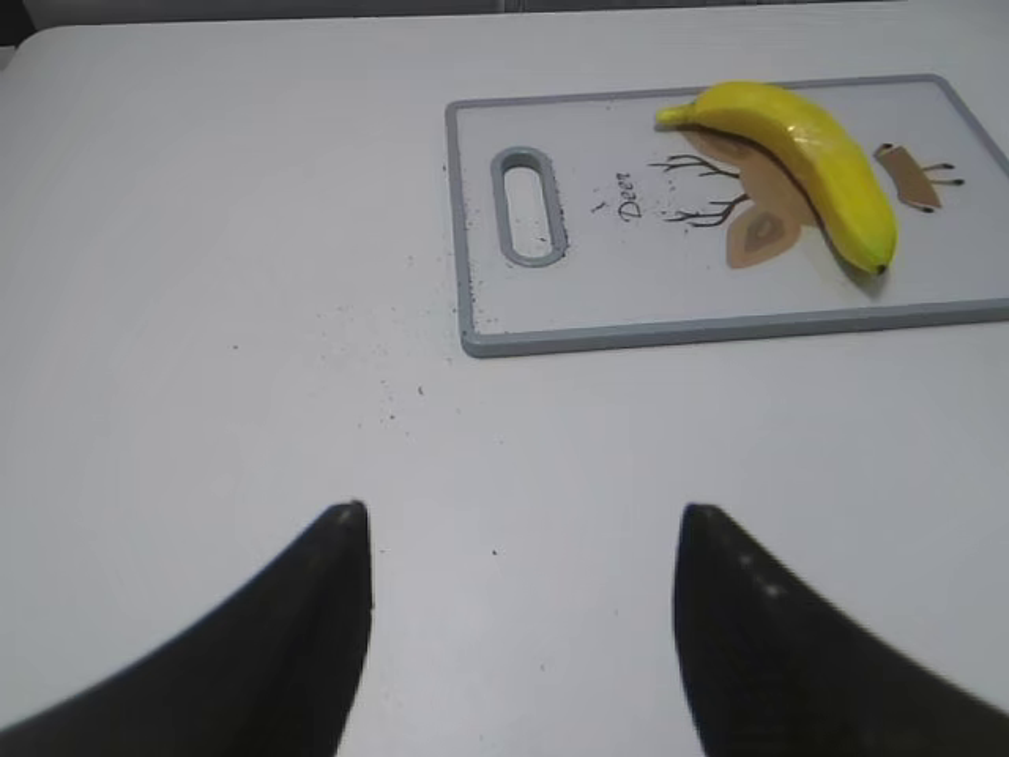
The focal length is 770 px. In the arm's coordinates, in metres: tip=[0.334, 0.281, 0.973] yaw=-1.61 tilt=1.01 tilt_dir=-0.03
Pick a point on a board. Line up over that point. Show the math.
Board: at (536, 325)
Where the gripper would land: below the image
Gap right in the image ~ 0.008 m
Gap up in the image ~ 0.220 m
Image right, in the arm's axes = (cos(yaw), sin(yaw)) = (cos(-1.61), sin(-1.61)) = (-0.039, -0.999)
Image up, in the arm's axes = (-sin(yaw), cos(yaw)) = (0.999, -0.039)
Move = gap right * image right + gap up * image up = 0.008 * (-0.039, -0.999) + 0.220 * (0.999, -0.039) = (0.219, -0.017) m
New position = tip + move = (0.334, 0.281) + (0.219, -0.017) = (0.553, 0.264) m
Length of the move = sqrt(0.219**2 + (-0.017)**2) = 0.220 m
Lined up to begin with (within 0.02 m)? 0.220 >= 0.02, so no
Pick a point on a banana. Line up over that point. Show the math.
Banana: at (814, 158)
Where the gripper would land: below the image
Gap right in the image ~ 0.171 m
Gap up in the image ~ 0.322 m
Image right, in the arm's axes = (cos(yaw), sin(yaw)) = (cos(-1.61), sin(-1.61)) = (-0.039, -0.999)
Image up, in the arm's axes = (-sin(yaw), cos(yaw)) = (0.999, -0.039)
Move = gap right * image right + gap up * image up = 0.171 * (-0.039, -0.999) + 0.322 * (0.999, -0.039) = (0.315, -0.183) m
New position = tip + move = (0.334, 0.281) + (0.315, -0.183) = (0.649, 0.098) m
Length of the move = sqrt(0.315**2 + (-0.183)**2) = 0.364 m
Lined up to begin with (within 0.02 m)? 0.364 >= 0.02, so no
